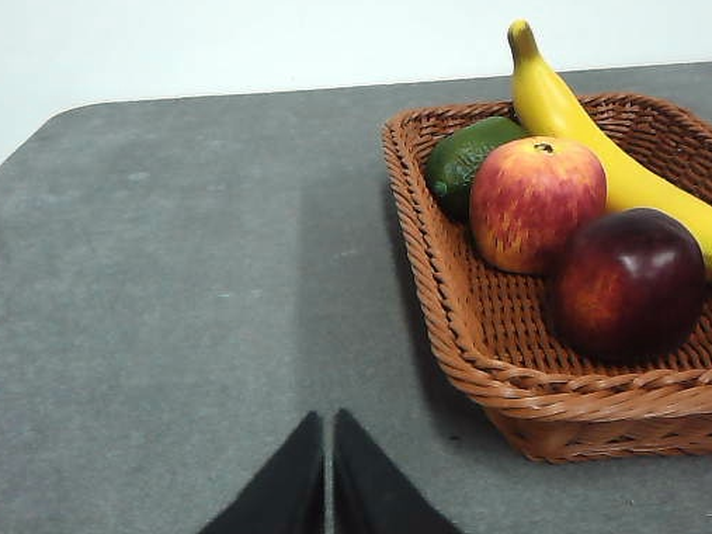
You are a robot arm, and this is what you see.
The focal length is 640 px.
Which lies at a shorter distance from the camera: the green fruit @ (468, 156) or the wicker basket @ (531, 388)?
The wicker basket.
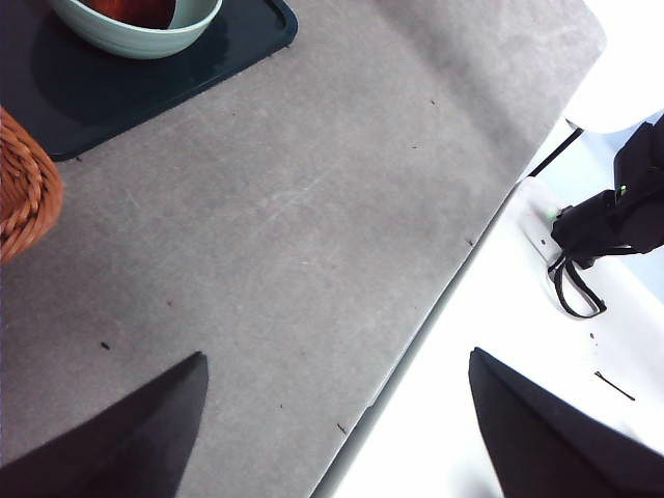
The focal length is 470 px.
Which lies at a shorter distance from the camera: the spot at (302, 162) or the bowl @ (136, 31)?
The bowl @ (136, 31).
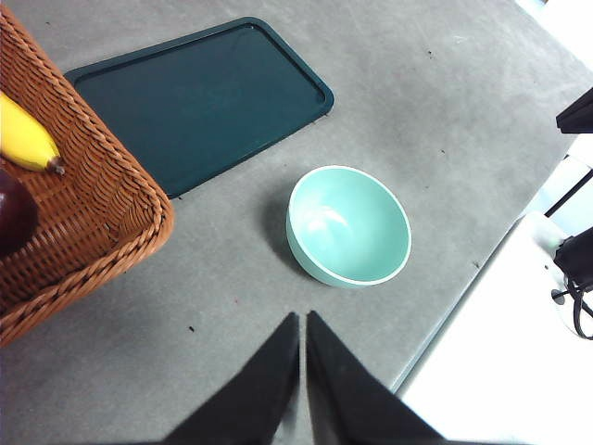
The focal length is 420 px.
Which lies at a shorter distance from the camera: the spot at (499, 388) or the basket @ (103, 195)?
The basket @ (103, 195).
